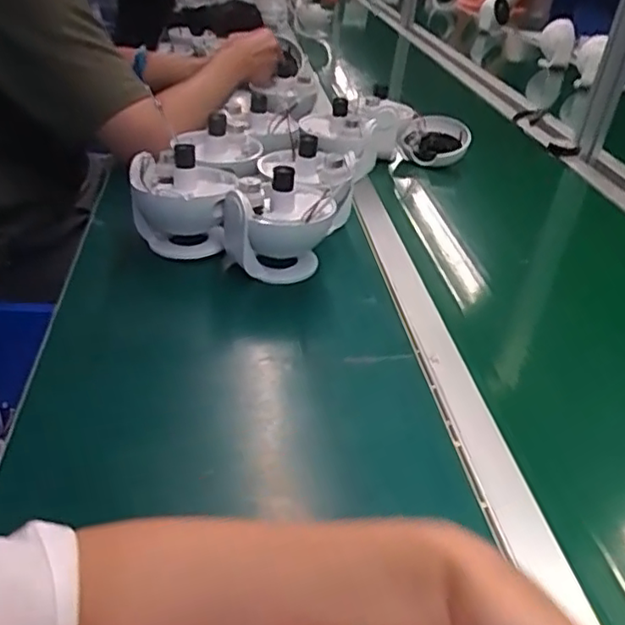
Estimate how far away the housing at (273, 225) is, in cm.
72.6
